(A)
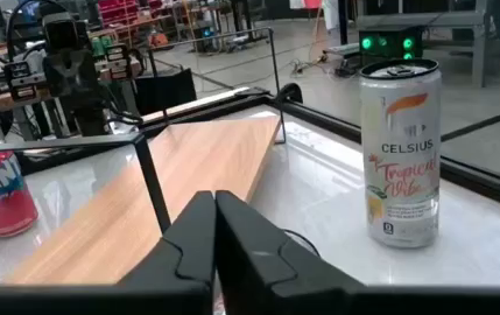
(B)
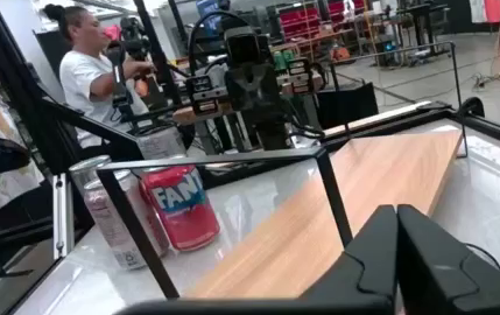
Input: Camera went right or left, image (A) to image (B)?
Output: Left.
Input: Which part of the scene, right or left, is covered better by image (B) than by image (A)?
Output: Left.
